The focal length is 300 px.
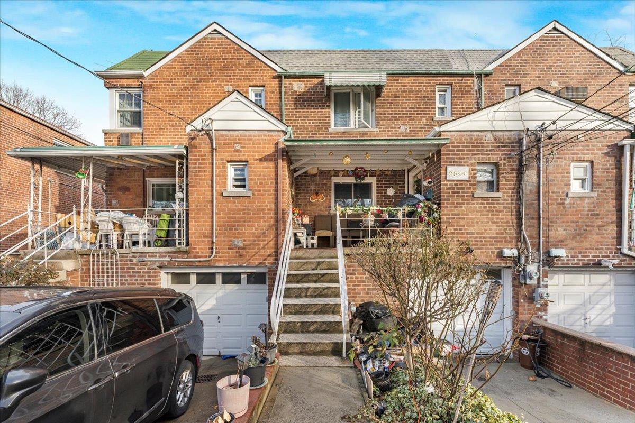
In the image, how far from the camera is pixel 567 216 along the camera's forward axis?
24.6 feet

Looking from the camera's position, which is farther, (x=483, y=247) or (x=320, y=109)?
(x=320, y=109)

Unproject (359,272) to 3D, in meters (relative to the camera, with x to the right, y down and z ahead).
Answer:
(1.02, 1.50, 7.27)

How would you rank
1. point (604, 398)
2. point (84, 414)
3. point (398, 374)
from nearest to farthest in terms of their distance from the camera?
point (84, 414)
point (398, 374)
point (604, 398)

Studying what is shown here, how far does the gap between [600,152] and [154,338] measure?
10338 mm

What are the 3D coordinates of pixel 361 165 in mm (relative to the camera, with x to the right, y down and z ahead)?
(1449, -1520, 9852)

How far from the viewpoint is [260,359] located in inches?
165

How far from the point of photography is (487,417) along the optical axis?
321cm

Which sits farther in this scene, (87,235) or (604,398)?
(87,235)

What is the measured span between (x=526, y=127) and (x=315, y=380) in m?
7.75

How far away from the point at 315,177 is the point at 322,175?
0.89 feet

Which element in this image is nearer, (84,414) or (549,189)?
(84,414)

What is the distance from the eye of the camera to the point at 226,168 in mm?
7629

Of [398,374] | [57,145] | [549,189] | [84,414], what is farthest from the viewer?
[57,145]

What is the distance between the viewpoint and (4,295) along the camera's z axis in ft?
8.96

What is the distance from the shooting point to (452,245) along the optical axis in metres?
6.98

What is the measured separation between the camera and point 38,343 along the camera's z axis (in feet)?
7.80

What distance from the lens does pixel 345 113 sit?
10195mm

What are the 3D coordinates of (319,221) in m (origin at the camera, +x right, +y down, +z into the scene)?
(0.06, 0.34, 9.66)

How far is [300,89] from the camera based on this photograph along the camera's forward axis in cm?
1020

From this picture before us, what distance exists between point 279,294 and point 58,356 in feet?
11.3

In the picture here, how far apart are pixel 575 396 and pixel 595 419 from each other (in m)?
0.86

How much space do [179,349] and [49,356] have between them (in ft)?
5.24
